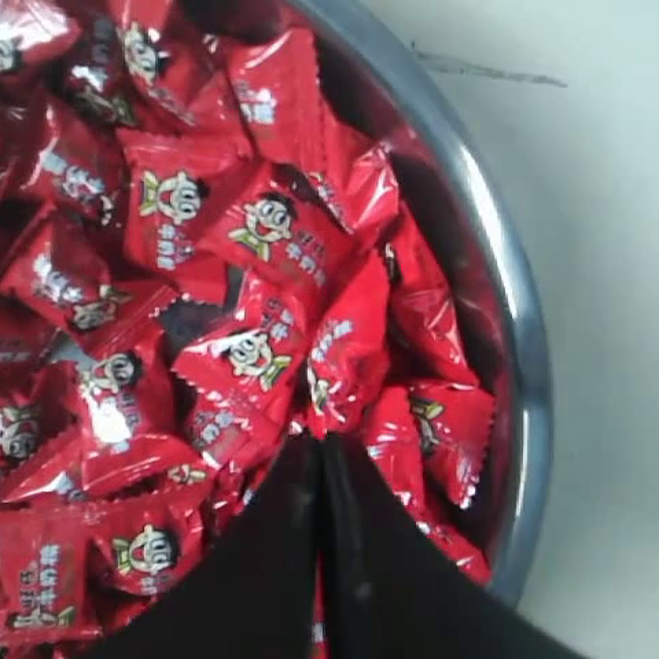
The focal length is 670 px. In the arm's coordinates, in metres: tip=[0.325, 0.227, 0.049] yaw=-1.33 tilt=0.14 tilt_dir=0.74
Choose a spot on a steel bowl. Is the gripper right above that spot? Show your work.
Steel bowl: pixel (376, 85)
Going straight down, the gripper lands at: (330, 401)
Error right in the picture ≈ 0.007 m
Error up in the picture ≈ 0.070 m
Picture right, in the arm's axes = (cos(yaw), sin(yaw)) = (cos(-1.33), sin(-1.33)) = (0.238, -0.971)
Picture up, in the arm's axes = (-sin(yaw), cos(yaw)) = (0.971, 0.238)
Move = error right × picture right + error up × picture up = 0.007 × (0.238, -0.971) + 0.070 × (0.971, 0.238) = (0.070, 0.010) m
Target = tip + move = (0.325, 0.227) + (0.070, 0.010) = (0.395, 0.237) m
Length of the move = √(0.070² + 0.010²) = 0.071 m
Lined up (within 0.02 m)? 0.071 ≥ 0.02, so no
